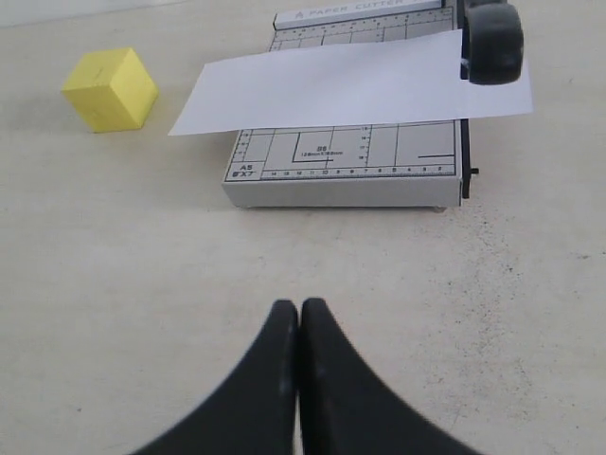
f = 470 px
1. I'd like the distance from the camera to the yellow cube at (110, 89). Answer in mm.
458 millimeters
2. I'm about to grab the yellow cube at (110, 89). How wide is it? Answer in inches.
3.3 inches
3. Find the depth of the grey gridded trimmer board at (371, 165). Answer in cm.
33.6 centimeters
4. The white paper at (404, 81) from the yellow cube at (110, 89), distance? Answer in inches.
11.1 inches
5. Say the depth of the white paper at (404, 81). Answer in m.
0.381 meters
